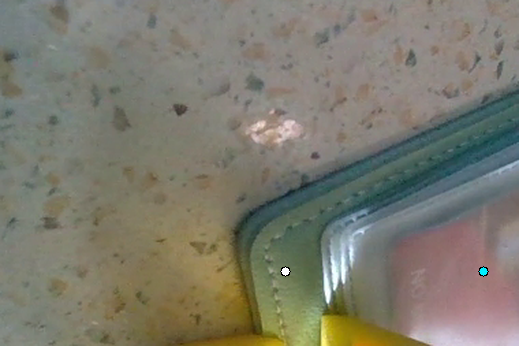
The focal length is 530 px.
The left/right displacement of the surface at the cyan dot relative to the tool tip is 3.5 cm to the right.
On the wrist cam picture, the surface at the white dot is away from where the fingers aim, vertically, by 2.0 cm up.
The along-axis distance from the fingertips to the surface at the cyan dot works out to 0.7 cm.
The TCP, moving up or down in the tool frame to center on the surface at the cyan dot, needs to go 1.0 cm up.
